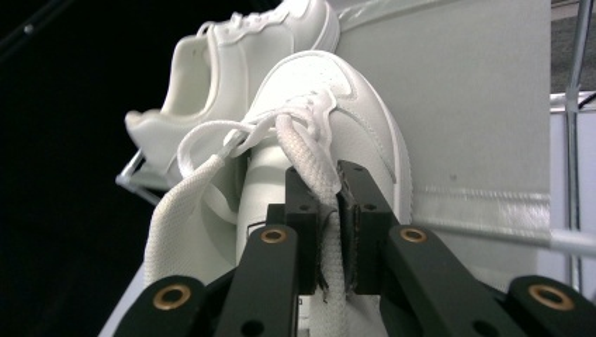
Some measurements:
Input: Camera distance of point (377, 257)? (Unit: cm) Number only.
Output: 7.9
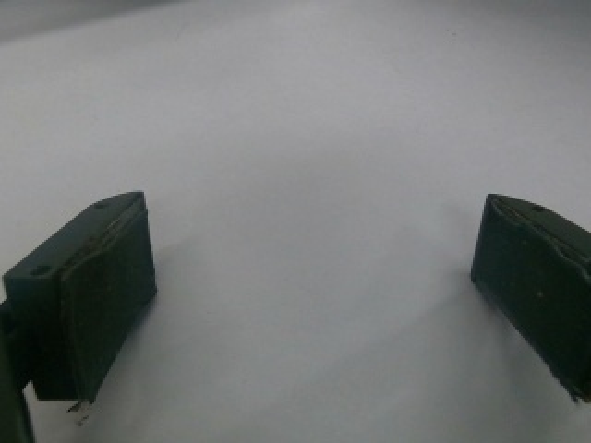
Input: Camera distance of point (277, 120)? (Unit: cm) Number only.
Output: 13.7
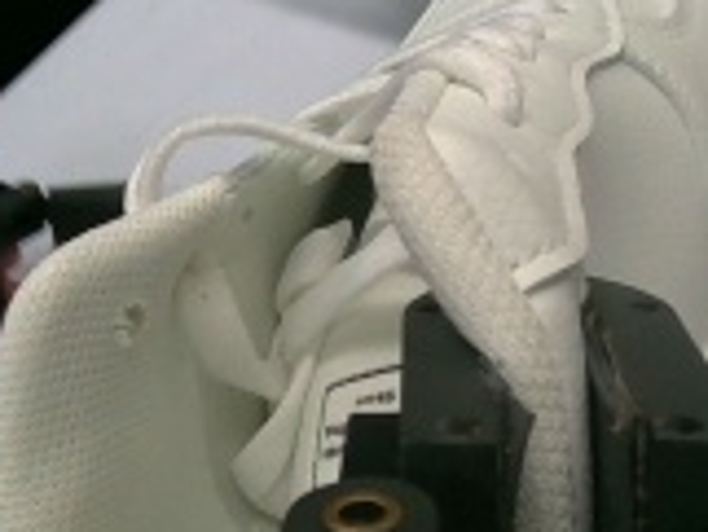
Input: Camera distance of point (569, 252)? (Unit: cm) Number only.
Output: 9.4
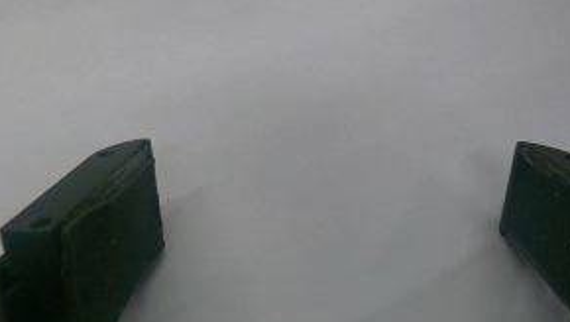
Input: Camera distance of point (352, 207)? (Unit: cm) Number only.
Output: 10.9
